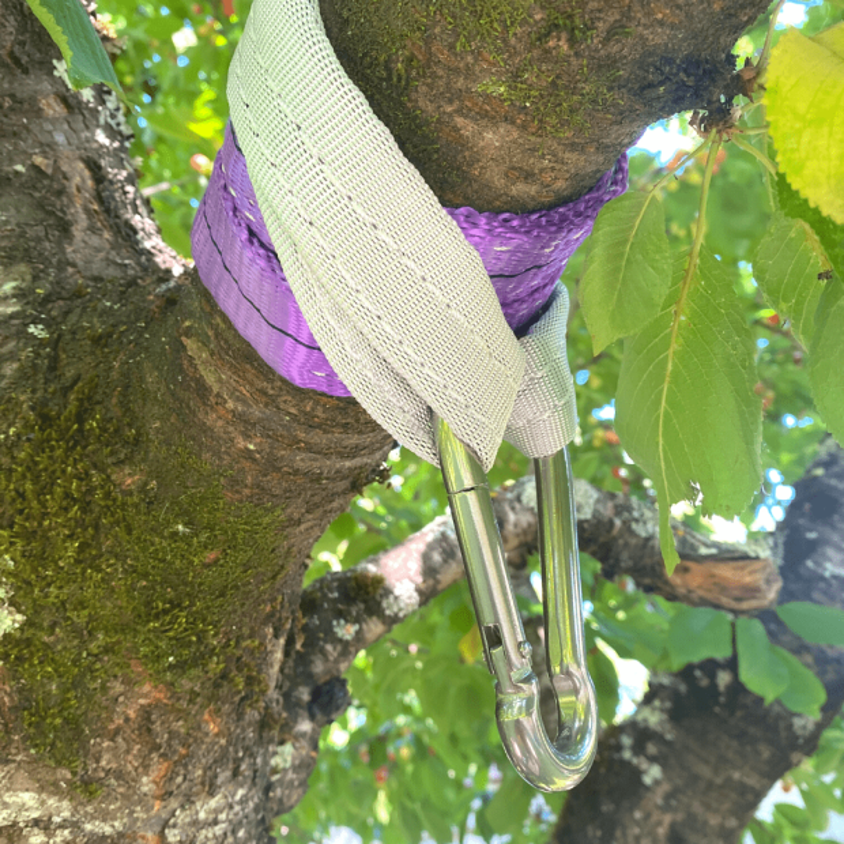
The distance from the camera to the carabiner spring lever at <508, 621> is 284 mm.
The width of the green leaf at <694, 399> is 45 mm.
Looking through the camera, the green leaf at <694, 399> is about 300 mm away.
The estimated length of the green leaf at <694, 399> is 100 mm.
